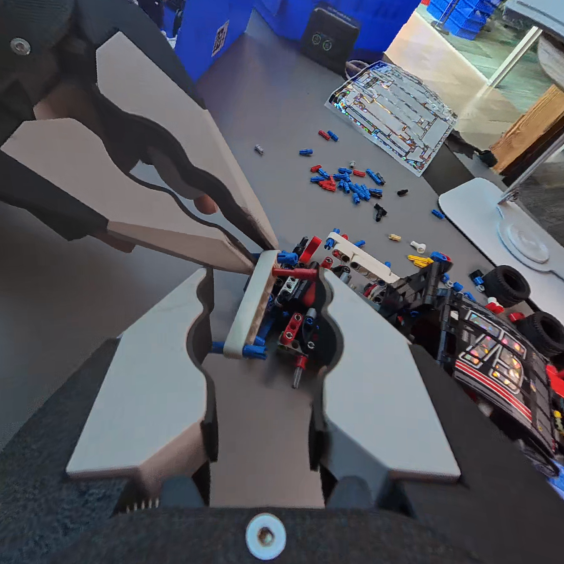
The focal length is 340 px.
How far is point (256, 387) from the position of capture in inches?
8.61

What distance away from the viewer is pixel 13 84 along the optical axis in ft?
0.38

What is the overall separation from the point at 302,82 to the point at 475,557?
0.55 m

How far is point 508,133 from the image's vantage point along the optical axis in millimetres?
2313

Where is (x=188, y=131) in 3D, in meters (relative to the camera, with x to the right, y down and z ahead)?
(-0.038, -0.060, 0.138)

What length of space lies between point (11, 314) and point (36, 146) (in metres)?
0.12

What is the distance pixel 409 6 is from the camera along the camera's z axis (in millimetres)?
620

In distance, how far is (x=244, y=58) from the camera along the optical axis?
466 mm

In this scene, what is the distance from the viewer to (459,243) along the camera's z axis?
41.0 cm

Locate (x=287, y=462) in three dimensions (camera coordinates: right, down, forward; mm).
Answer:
(3, 111, 199)

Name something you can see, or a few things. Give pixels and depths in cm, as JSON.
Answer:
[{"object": "part-built car", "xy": [496, 360], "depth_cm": 21.3}, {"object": "white beam", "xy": [251, 306], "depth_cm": 13.3}, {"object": "sticker sheet", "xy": [394, 113], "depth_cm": 49.8}, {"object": "red axle", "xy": [294, 272], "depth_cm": 14.8}]

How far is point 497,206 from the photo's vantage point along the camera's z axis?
1.588ft

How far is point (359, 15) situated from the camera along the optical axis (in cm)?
58.4

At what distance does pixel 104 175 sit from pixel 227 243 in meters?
0.05

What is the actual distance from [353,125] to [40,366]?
1.482ft
